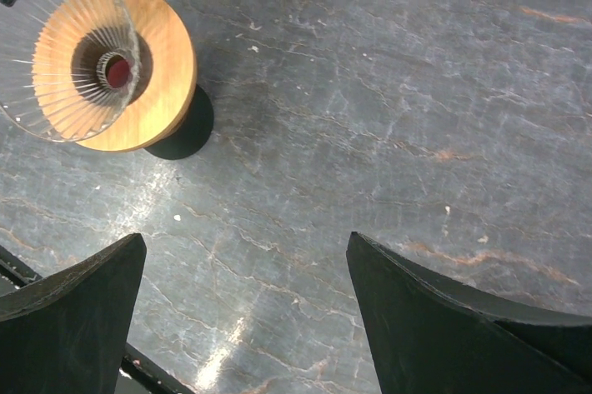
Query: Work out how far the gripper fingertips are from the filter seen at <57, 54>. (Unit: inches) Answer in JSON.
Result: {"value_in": 8.3}
